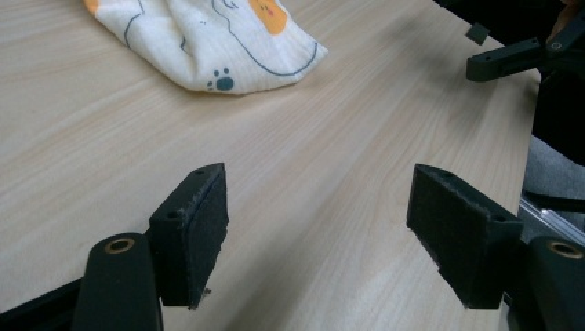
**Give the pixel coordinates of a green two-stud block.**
I don't see the green two-stud block anywhere in the frame.

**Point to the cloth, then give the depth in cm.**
(207,42), 16.0cm

